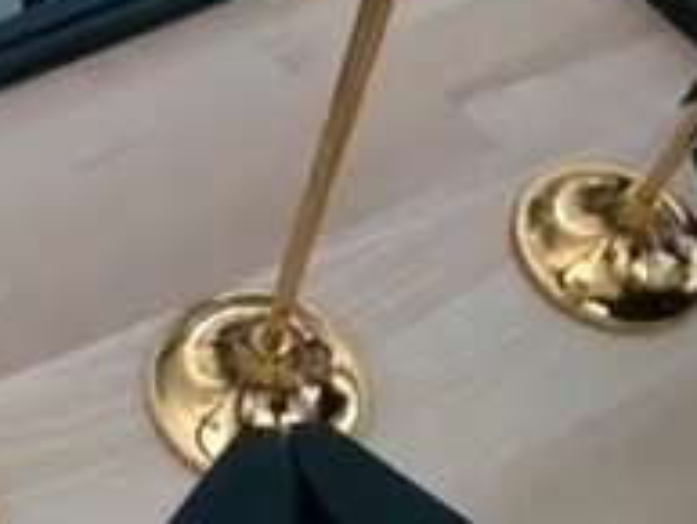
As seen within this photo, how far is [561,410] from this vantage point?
1.232ft

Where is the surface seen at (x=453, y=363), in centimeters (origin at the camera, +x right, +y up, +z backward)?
(3.1, -3.2, -37.8)

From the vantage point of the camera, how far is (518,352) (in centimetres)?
38.5

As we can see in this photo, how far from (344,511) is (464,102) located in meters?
0.577

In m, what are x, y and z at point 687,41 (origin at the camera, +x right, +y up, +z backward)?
(0.192, 0.127, -0.713)

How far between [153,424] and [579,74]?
1.361 feet

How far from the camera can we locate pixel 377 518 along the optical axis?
3.33 inches

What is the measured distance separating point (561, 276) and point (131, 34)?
325mm

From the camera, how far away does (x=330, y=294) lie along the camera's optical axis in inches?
15.11

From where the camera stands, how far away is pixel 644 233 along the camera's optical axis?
1.337ft

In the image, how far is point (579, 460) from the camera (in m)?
0.366

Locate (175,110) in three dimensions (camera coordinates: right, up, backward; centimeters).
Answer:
(-9.2, 7.9, -60.7)

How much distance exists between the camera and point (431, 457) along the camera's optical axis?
35.7 cm

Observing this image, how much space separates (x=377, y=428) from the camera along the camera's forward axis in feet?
1.177

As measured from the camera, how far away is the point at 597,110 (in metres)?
0.667
